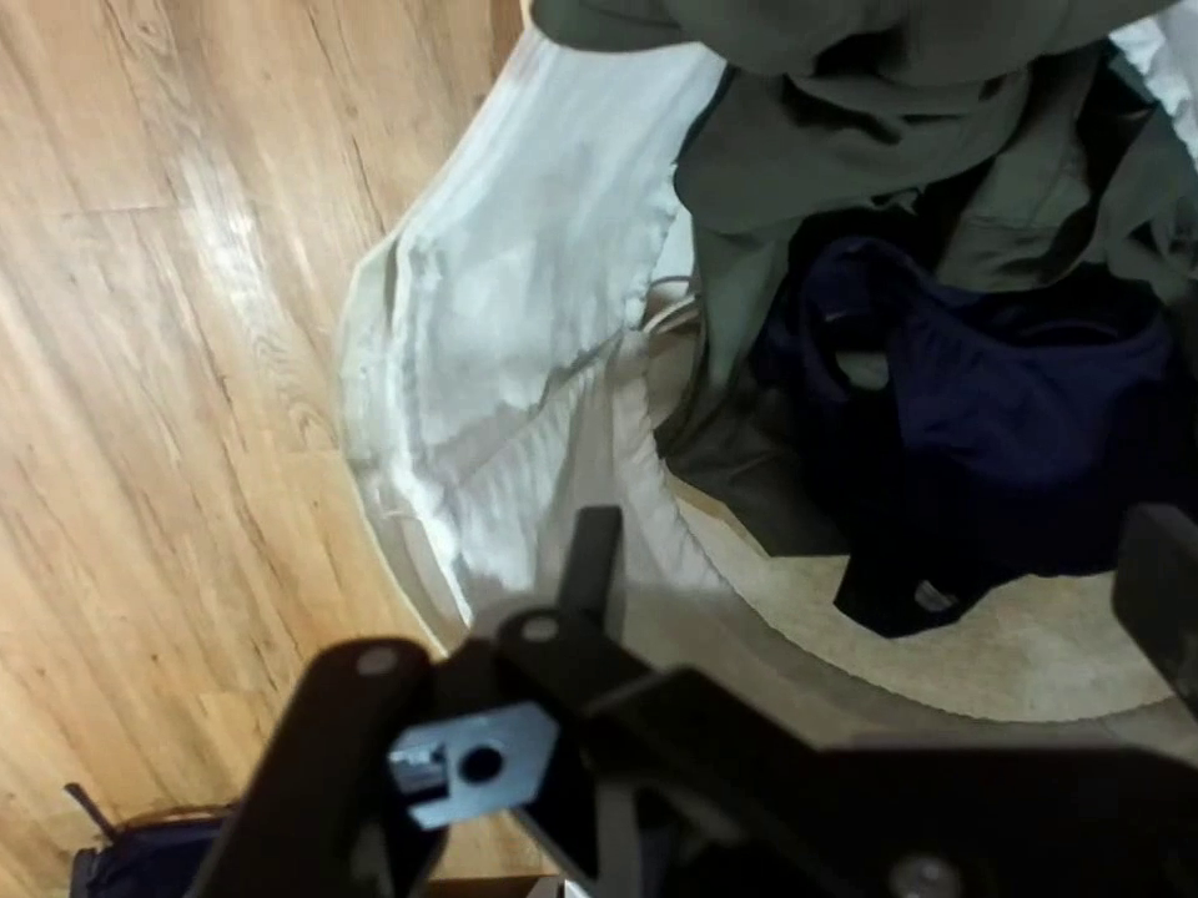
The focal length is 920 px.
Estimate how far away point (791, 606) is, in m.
0.566
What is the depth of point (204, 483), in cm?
123.1
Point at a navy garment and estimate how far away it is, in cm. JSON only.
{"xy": [1011, 425], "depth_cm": 47.4}
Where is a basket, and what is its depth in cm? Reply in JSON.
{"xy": [524, 212], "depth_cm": 27.2}
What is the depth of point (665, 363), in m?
0.461
